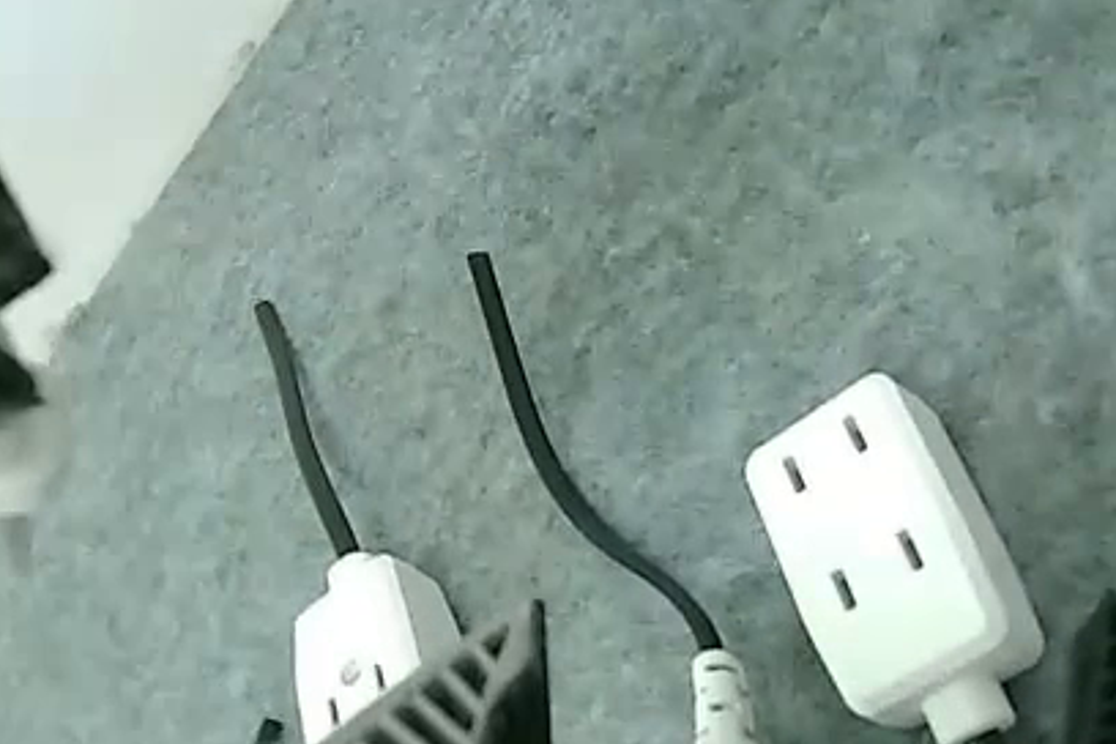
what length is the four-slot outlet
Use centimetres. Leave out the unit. 5.6
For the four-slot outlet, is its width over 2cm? yep
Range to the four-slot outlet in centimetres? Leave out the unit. 18.2
